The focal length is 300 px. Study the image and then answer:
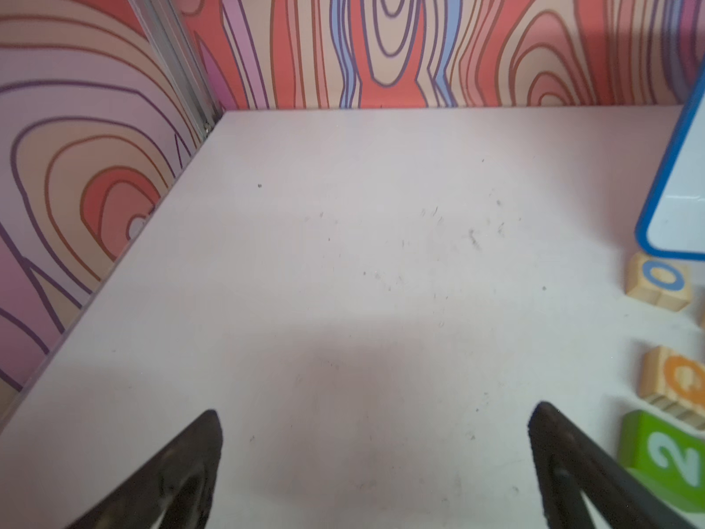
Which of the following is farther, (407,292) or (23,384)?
(23,384)

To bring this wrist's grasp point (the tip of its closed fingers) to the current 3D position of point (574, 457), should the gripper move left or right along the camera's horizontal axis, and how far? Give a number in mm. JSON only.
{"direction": "right", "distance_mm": 51}

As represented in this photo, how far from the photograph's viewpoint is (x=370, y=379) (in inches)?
7.51

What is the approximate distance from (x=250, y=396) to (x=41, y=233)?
0.249 meters

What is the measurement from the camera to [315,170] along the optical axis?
0.323 m

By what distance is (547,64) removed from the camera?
352mm

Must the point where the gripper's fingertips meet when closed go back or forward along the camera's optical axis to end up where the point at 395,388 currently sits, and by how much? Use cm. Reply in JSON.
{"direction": "forward", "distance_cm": 9.0}

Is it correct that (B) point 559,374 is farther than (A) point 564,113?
No

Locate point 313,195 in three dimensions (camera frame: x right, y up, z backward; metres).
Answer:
(-0.039, 0.065, -0.299)

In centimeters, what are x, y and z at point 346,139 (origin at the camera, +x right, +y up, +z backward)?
(-0.6, 14.0, -35.2)

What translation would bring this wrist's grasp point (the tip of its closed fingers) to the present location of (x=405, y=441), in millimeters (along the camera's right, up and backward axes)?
(26, -45, -73)

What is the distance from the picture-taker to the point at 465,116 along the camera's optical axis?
0.356 meters

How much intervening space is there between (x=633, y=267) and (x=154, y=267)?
1.242 ft

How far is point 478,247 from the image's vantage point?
241mm

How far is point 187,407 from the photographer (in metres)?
0.193

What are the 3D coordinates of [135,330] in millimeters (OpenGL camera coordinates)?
(-163, -47, -231)

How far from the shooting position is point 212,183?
0.326 m

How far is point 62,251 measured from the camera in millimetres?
291

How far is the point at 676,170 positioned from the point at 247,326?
29.8 cm

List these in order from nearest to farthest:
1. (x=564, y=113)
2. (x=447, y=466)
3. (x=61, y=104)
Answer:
(x=447, y=466), (x=61, y=104), (x=564, y=113)

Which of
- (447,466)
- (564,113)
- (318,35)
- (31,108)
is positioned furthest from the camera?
(318,35)

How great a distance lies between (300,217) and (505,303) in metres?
0.188

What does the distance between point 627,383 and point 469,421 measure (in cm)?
9.9

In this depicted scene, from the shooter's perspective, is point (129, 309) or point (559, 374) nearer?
point (559, 374)

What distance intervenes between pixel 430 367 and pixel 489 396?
3.7 centimetres

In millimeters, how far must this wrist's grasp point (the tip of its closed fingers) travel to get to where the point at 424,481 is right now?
92

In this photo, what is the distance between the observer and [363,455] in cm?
16.8
